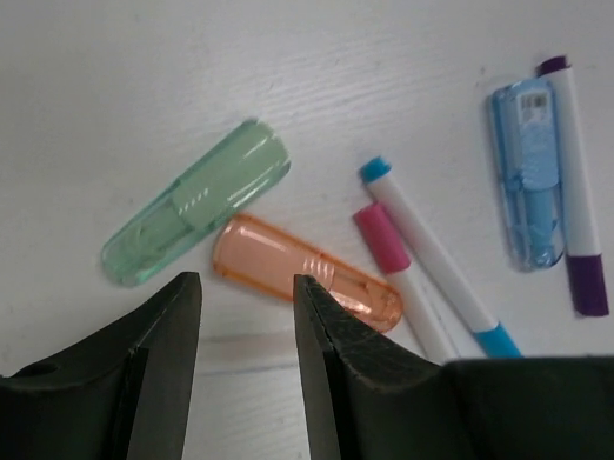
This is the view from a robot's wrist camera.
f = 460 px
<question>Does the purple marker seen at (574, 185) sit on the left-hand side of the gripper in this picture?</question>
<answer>no</answer>
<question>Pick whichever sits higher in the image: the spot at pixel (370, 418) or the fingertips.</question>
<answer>the fingertips</answer>
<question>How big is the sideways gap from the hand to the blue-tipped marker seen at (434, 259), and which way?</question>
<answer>right by 8.3 cm</answer>
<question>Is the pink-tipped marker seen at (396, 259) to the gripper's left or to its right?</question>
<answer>right</answer>
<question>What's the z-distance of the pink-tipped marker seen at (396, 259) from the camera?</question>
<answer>approx. 19.9 cm</answer>
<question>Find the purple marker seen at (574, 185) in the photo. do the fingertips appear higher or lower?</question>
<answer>lower</answer>
